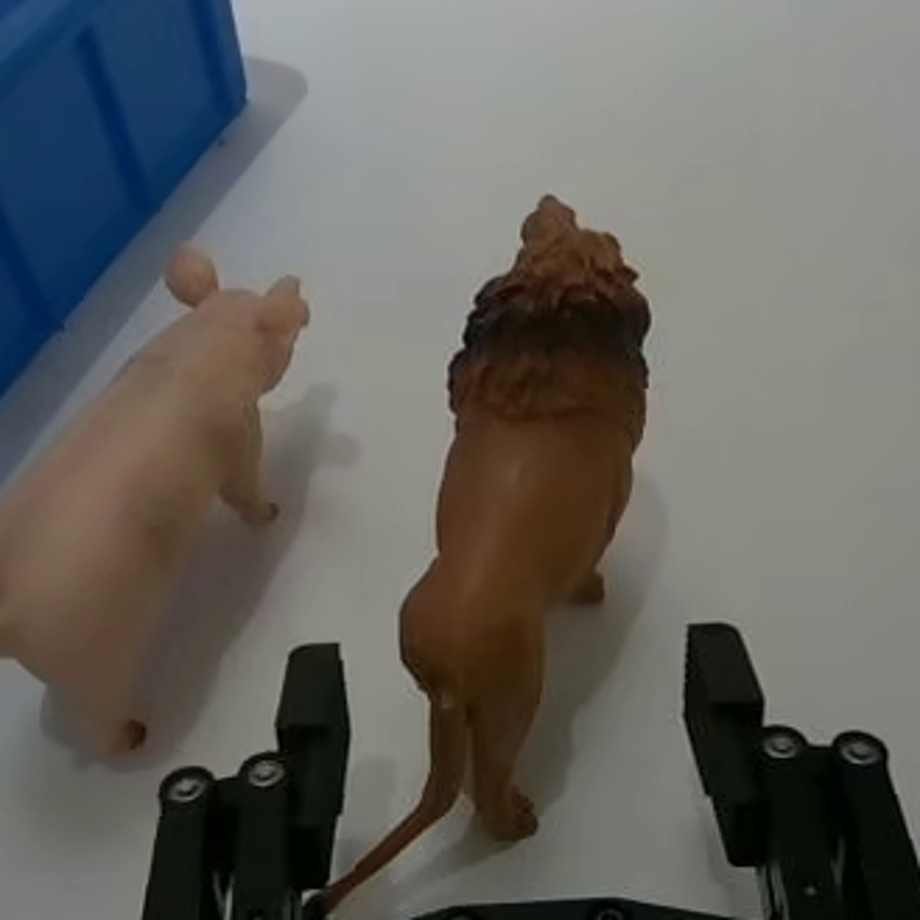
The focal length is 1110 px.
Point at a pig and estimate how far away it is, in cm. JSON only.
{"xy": [138, 490], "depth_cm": 18.1}
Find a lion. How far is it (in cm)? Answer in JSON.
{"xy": [535, 462], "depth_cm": 16.8}
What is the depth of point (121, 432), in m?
0.19
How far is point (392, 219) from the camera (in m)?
0.30
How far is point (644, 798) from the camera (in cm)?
18.9
